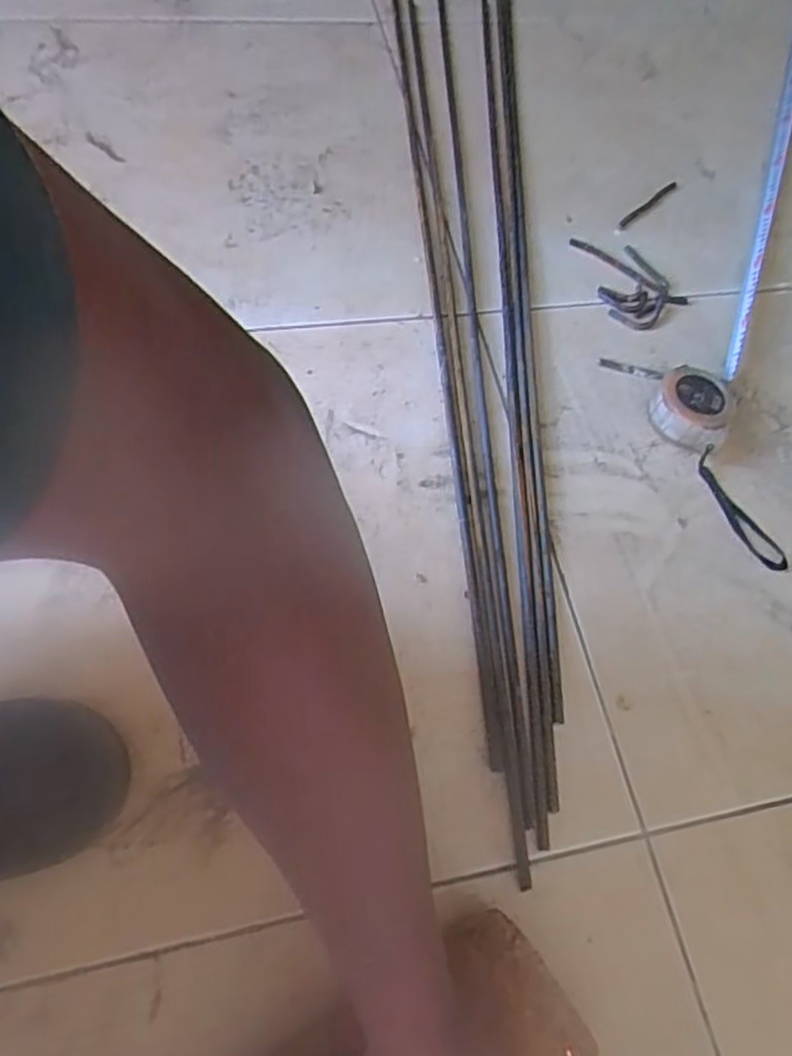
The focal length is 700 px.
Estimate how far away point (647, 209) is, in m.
0.785
